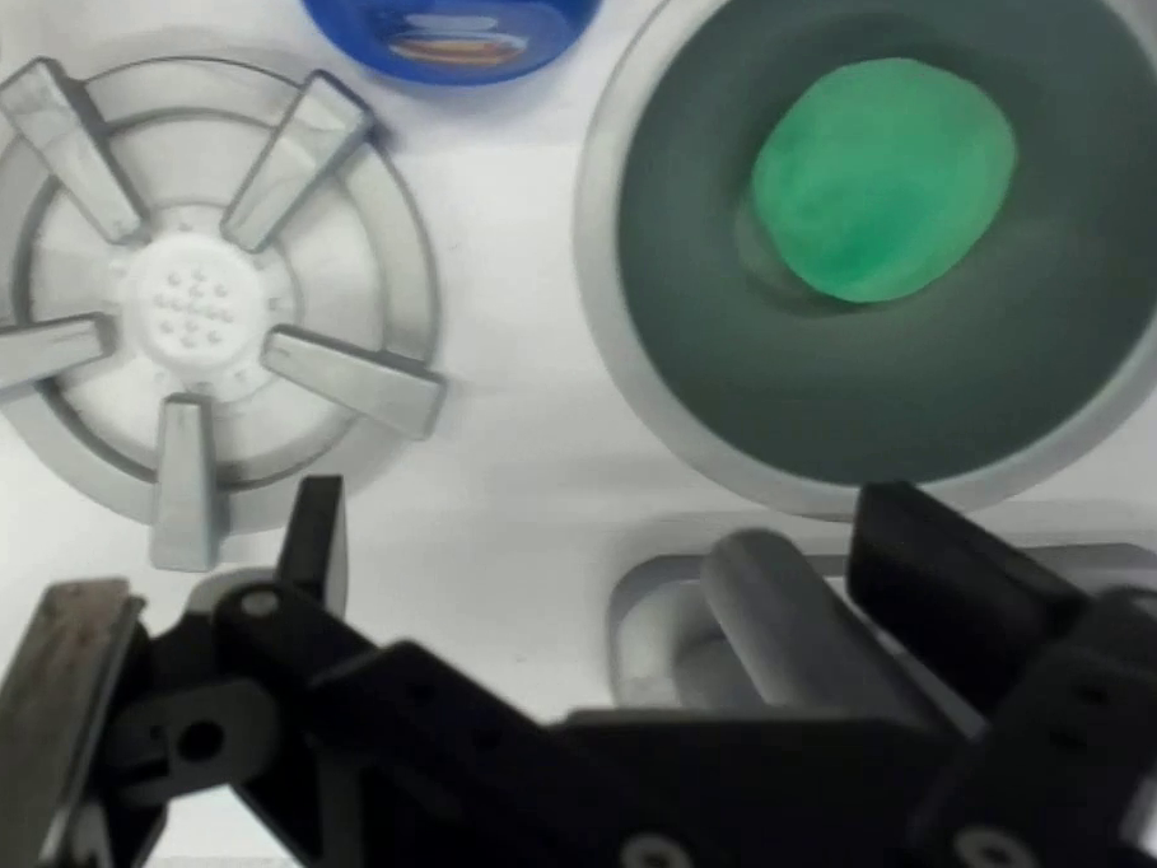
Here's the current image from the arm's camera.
Query: If you use the green round toy as a reference, is the blue bottle on the left or the right in the photo?
Result: left
Query: Is the green round toy narrow enough to fit in a gripper that opens to 3.1 cm?
Result: no
